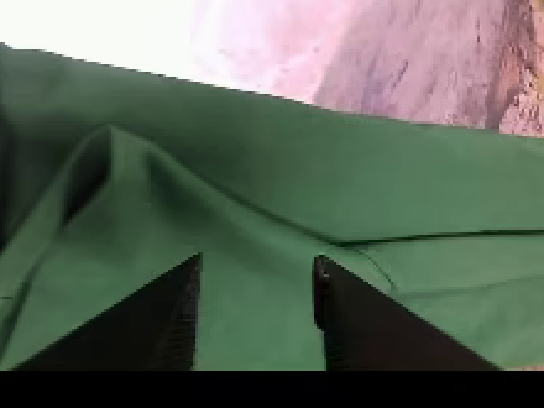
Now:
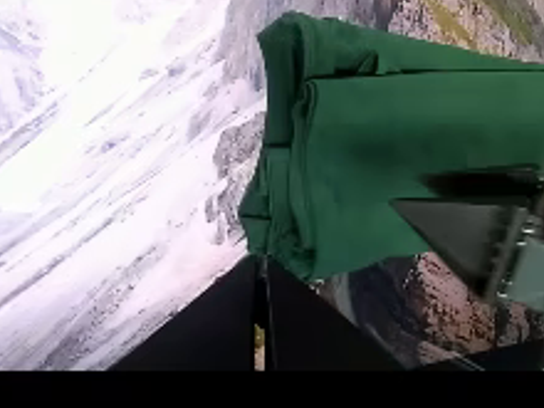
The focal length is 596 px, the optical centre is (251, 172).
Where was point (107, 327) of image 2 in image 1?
out of view
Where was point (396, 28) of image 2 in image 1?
[509, 128]
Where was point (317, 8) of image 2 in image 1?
[423, 98]
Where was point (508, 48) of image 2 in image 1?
out of view
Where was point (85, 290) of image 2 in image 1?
out of view
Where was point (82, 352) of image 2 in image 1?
out of view
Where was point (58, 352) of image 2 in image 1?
out of view
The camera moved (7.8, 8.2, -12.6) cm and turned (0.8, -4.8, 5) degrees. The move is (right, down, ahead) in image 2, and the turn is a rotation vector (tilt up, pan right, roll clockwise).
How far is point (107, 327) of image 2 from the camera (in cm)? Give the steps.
In image 1: out of view, so can't triangulate
Depth by eye ≈ 46.1 cm
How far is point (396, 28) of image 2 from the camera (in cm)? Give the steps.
In image 1: (509, 128)
Lens distortion: small
Without the rotation = (509, 128) rotated by (-0.8, 4.8, -5) degrees = (565, 109)
Parallax in x = 565 - 396 = 169 px
Pixels from centre = 565 - 251 = 314 px
Depth = (focal length × move right - pixels from centre × move ahead) / parallax = (596 × 7.8 - 314 × (-12.6)) / 169 = (4648.8 - (-3956.4)) / 169 = 8605.2 / 169 = 50.9 cm
